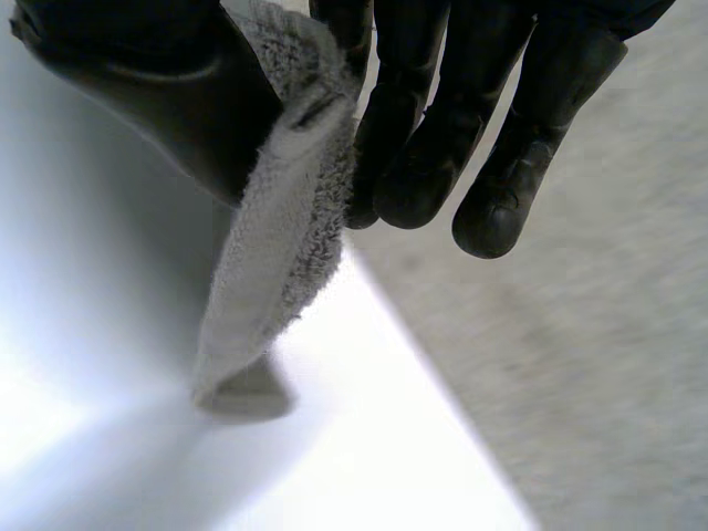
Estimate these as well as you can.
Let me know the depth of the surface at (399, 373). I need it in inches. Close to 23.6 inches.
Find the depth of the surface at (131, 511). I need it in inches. Looks like 12.5 inches.
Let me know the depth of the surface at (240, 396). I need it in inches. Roughly 16.6 inches.
